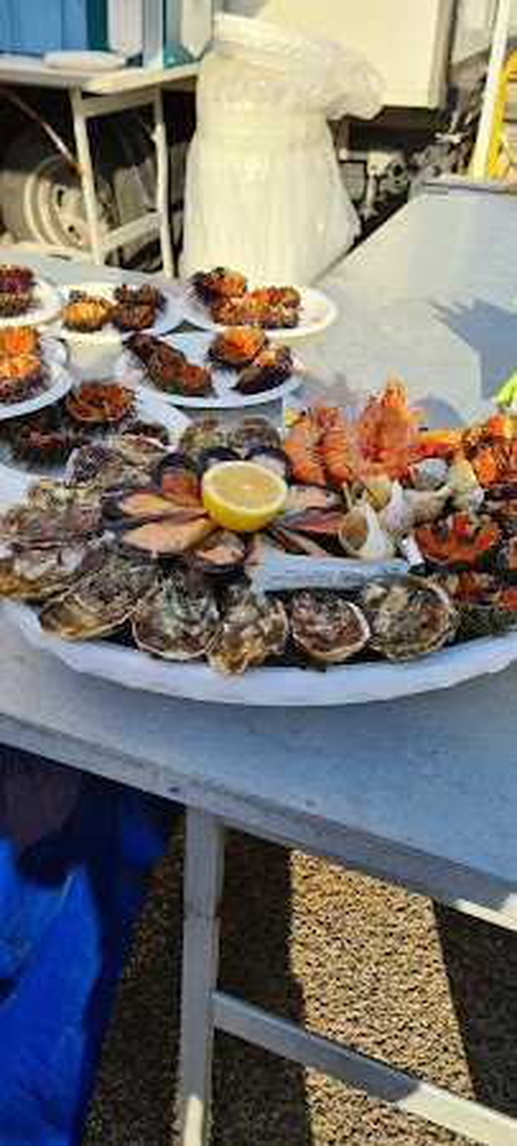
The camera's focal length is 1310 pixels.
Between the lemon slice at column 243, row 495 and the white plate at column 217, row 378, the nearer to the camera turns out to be the lemon slice.
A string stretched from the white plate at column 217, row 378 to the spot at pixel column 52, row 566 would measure fifty-one centimetres.
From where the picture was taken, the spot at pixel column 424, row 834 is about eighty-nine centimetres away.
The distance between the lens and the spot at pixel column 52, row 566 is ninety-eight centimetres.
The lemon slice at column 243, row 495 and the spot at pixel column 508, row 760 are twenty-seven centimetres apart.
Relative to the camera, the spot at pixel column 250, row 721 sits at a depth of ninety-six centimetres.
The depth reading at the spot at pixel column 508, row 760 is ninety-four centimetres.
